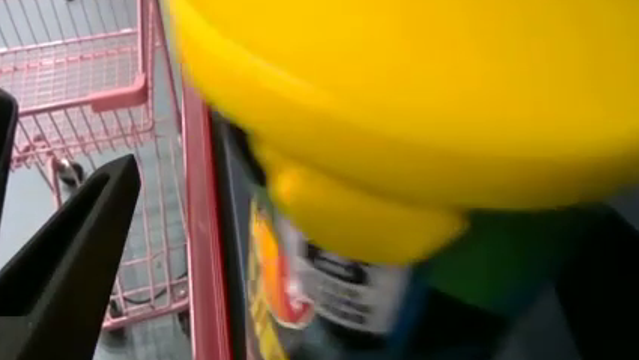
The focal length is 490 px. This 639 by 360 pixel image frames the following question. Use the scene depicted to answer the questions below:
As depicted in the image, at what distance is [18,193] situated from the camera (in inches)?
56.03

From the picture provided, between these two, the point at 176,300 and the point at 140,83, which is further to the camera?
the point at 176,300

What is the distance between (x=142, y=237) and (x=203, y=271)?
1.105 meters

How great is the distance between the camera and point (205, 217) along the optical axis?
30.1 cm

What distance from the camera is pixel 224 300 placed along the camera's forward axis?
10.68 inches

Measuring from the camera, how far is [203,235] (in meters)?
0.294

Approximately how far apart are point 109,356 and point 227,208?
101.3 centimetres

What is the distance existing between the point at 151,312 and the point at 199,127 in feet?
2.839

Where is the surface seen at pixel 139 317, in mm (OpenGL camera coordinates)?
(-408, -311, -1079)

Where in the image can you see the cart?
[95,85]

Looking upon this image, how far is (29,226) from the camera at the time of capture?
134.9 cm

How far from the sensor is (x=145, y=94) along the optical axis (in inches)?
26.93

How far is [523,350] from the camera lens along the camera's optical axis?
249mm

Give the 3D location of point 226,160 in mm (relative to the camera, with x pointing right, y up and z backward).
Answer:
(-63, 13, -327)

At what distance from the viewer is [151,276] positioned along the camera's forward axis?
1.191m

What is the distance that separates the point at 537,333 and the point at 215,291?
172mm
